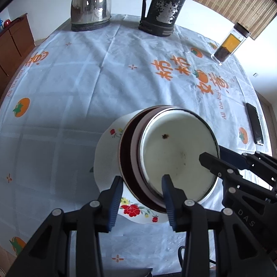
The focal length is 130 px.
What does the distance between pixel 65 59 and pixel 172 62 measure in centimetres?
30.5

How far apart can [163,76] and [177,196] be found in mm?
292

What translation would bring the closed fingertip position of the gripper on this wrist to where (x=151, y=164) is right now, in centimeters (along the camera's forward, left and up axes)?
(3.9, -1.3, 0.8)

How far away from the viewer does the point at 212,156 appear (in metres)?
0.133

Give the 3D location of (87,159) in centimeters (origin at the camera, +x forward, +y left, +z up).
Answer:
(21.0, 8.7, -3.5)

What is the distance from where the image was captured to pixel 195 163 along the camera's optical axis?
0.164 metres

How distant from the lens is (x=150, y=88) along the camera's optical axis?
0.911ft

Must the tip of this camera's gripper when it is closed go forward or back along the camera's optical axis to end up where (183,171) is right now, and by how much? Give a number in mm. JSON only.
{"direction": "forward", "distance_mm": 43}

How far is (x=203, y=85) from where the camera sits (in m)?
0.322

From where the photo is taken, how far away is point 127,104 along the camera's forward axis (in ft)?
0.837

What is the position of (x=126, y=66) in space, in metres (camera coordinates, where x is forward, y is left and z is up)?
(0.290, 0.030, 0.181)

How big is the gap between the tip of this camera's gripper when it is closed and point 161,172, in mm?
47

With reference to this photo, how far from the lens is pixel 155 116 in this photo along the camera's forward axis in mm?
134

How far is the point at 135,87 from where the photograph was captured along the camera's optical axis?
272mm

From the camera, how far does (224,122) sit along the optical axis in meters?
0.297

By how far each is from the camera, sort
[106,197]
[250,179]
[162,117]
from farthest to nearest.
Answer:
[250,179], [162,117], [106,197]

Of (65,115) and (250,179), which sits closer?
(65,115)

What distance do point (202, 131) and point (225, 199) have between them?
9.4cm

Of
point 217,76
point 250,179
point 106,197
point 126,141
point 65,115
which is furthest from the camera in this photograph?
point 217,76

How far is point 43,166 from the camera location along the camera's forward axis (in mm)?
189

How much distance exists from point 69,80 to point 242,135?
0.492 m

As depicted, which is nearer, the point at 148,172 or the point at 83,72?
the point at 148,172

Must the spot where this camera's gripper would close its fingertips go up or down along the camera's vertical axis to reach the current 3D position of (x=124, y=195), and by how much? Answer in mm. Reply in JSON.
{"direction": "down", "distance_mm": 41}

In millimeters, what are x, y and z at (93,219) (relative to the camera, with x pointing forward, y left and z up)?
(63, 27, -47)

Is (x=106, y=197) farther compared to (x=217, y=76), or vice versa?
(x=217, y=76)

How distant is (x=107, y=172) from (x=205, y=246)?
14.7cm

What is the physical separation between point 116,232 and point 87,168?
0.406ft
